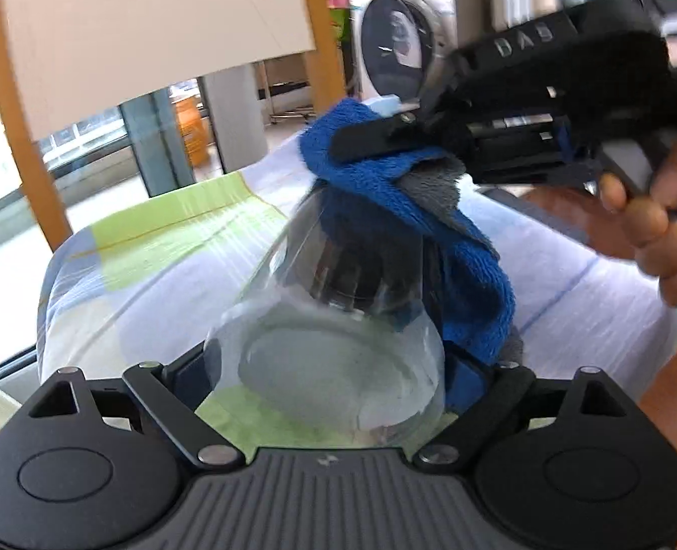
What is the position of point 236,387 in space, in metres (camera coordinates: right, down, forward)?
(-0.031, 0.035, 0.109)

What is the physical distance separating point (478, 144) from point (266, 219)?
176 millimetres

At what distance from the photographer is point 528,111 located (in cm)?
14.2

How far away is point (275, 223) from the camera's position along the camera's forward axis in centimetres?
28.5

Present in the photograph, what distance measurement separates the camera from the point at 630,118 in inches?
4.70

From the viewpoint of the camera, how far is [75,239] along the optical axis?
0.289 m

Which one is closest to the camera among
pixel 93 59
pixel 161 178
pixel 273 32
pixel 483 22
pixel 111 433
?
pixel 111 433

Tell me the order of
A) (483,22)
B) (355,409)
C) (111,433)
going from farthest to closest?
(483,22)
(355,409)
(111,433)

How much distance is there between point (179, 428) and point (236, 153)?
668 millimetres

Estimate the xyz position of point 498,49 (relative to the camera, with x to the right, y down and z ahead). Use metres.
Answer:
(0.065, -0.091, 0.123)

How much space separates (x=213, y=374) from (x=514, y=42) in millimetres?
167

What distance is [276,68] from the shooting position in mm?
2093

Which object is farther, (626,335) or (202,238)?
(202,238)

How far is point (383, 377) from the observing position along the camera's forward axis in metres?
0.103

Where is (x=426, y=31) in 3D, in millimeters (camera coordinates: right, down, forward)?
(318, -866, 1119)

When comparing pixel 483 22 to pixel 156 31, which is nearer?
pixel 156 31

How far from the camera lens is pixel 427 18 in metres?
1.115

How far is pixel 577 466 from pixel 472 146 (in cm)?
15.9

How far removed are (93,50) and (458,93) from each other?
33.5 centimetres

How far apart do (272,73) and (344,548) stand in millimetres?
2467

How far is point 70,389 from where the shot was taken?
7.8 centimetres

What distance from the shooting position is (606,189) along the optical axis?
13.5cm

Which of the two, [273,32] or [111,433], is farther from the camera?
[273,32]
